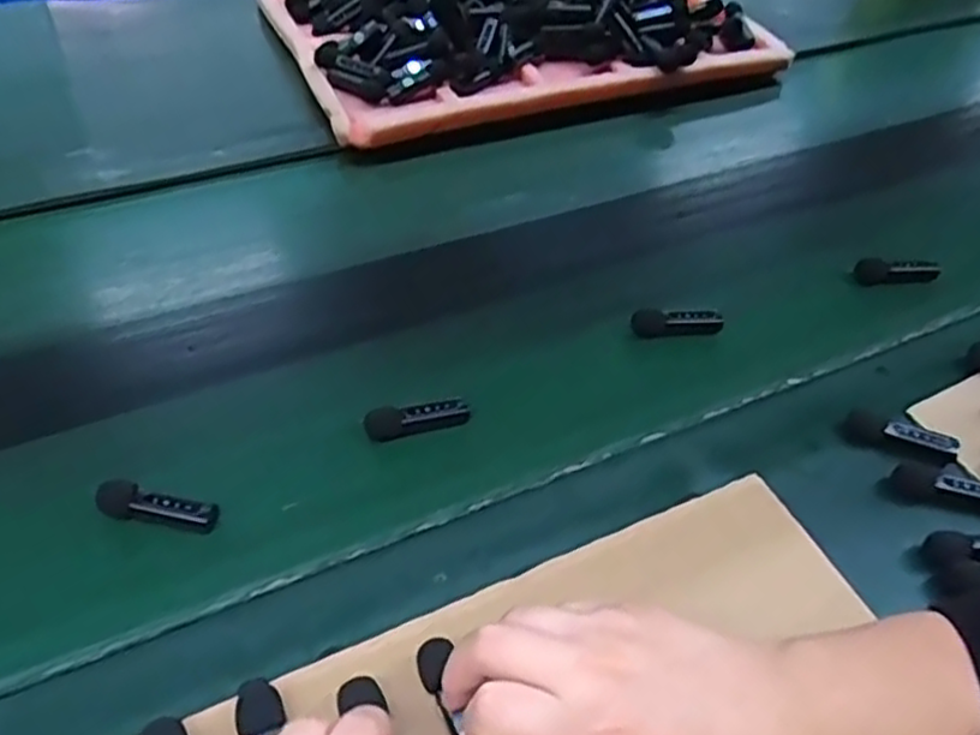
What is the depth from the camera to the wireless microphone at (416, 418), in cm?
49.3
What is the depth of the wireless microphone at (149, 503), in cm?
43.9
